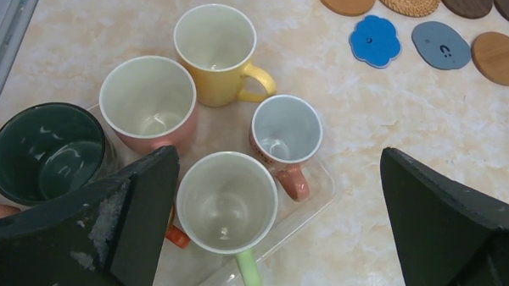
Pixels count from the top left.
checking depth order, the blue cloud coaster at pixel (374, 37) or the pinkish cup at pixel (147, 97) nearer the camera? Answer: The pinkish cup.
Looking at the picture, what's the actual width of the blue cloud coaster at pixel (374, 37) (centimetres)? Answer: The blue cloud coaster at pixel (374, 37): about 7.1 centimetres.
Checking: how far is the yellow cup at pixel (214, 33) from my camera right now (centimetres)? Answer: The camera is 40.4 centimetres from the yellow cup at pixel (214, 33).
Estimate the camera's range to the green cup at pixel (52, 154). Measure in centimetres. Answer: Depth: 36.9 centimetres.
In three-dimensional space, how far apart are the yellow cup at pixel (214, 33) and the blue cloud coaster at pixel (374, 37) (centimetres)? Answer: roughly 23.7 centimetres
